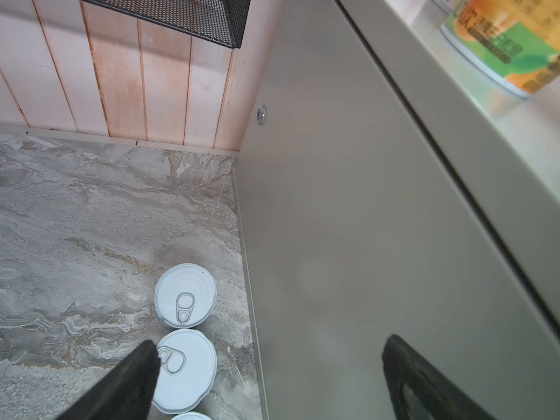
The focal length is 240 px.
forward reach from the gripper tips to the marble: 24.8 cm.
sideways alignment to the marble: 29.0 cm to the left.
